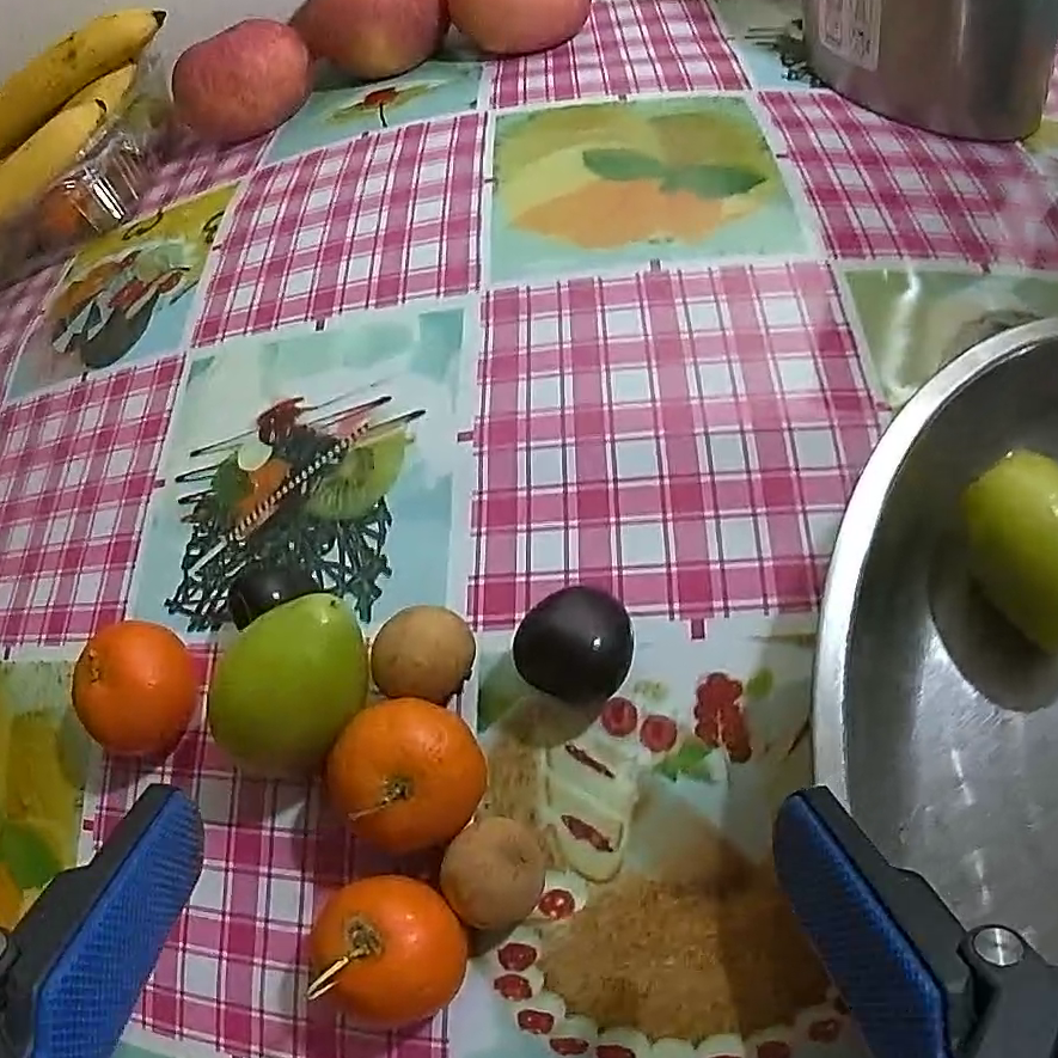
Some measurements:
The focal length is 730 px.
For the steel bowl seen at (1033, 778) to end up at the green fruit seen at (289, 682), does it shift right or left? Left.
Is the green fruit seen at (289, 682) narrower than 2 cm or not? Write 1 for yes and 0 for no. 0
